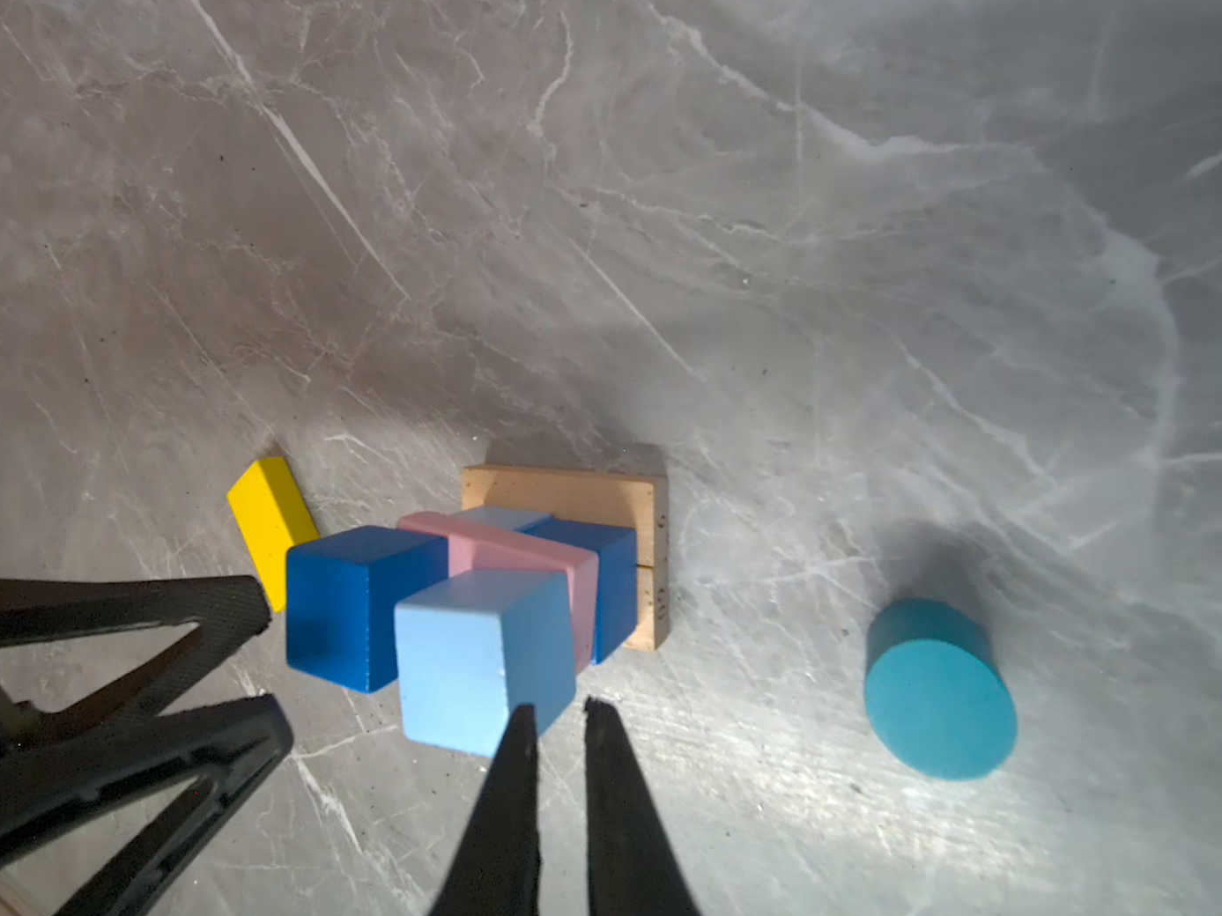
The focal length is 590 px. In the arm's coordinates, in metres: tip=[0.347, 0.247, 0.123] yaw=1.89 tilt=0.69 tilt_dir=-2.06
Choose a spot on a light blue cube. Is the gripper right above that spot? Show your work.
Light blue cube: pixel (480, 670)
Spot straight below the gripper: (725, 568)
Gap right in the image ≈ -0.027 m
Gap up in the image ≈ -0.003 m
Image right, in the arm's axes = (cos(yaw), sin(yaw)) = (cos(1.89), sin(1.89)) = (-0.314, 0.949)
Image up, in the arm's axes = (-sin(yaw), cos(yaw)) = (-0.949, -0.314)
Move = gap right × image right + gap up × image up = -0.027 × (-0.314, 0.949) + (-0.003) × (-0.949, -0.314) = (0.011, -0.025) m
Goal = tip + move = (0.347, 0.247) + (0.011, -0.025) = (0.358, 0.222) m
Length of the move = √(0.011² + (-0.025)²) = 0.027 m
Lined up (within 0.02 m)? 0.027 ≥ 0.02, so no
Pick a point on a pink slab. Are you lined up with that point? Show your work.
Pink slab: pixel (504, 551)
Spot straight below the gripper: (725, 568)
Gap right in the image ≈ -0.042 m
Gap up in the image ≈ 0.013 m
Image right, in the arm's axes = (cos(yaw), sin(yaw)) = (cos(1.89), sin(1.89)) = (-0.314, 0.949)
Image up, in the arm's axes = (-sin(yaw), cos(yaw)) = (-0.949, -0.314)
Move = gap right × image right + gap up × image up = -0.042 × (-0.314, 0.949) + 0.013 × (-0.949, -0.314) = (0.001, -0.044) m
Goal = tip + move = (0.347, 0.247) + (0.001, -0.044) = (0.348, 0.203) m
Length of the move = √(0.001² + (-0.044)²) = 0.044 m
Lined up (within 0.02 m)? 0.044 ≥ 0.02, so no
